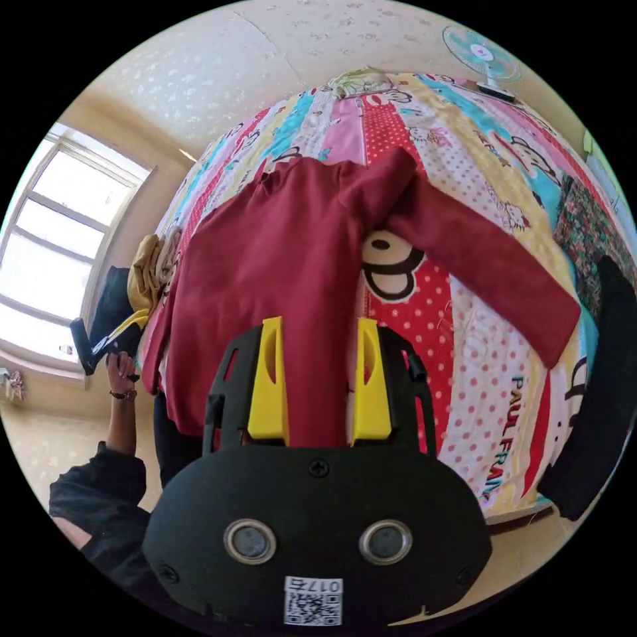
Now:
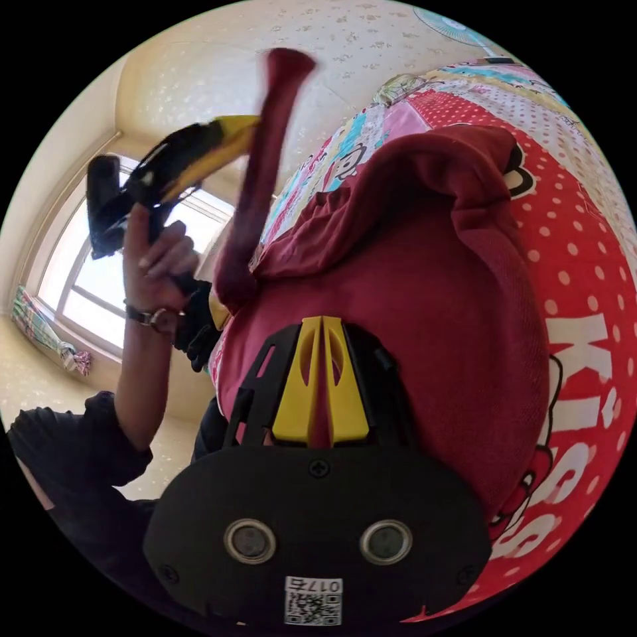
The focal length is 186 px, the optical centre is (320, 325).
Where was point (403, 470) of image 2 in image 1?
on the gripper
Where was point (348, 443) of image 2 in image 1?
on the gripper
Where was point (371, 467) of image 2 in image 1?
on the gripper
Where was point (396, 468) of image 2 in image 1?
on the gripper
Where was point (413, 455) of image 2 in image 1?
on the gripper
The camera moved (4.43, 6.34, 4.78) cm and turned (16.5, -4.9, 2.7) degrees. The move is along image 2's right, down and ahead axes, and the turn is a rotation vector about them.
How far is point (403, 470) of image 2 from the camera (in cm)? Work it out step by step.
Match in image 1: it moves with the camera, so can't triangulate
Depth: about 4.2 cm
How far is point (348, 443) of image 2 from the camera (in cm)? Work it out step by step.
Match in image 1: it moves with the camera, so can't triangulate
Depth: about 5.9 cm
